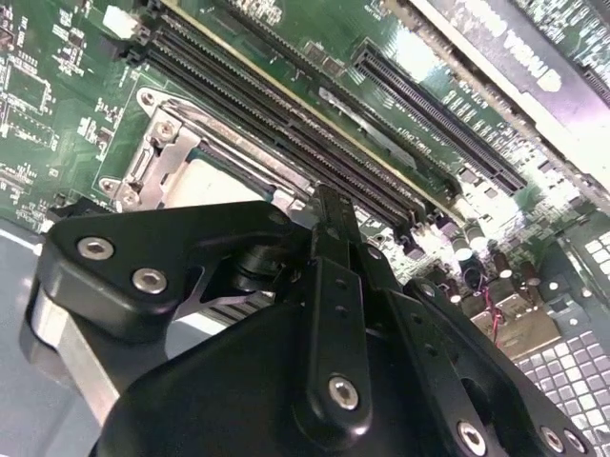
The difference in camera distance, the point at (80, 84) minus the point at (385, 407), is 88 millimetres.
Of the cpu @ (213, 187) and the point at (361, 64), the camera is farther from the cpu @ (213, 187).
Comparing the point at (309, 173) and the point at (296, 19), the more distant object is the point at (309, 173).
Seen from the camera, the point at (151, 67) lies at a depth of 153 millimetres.
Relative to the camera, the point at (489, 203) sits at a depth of 179 millimetres.
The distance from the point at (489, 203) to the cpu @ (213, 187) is 131 millimetres.
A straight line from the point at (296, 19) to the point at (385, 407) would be 130 millimetres long.
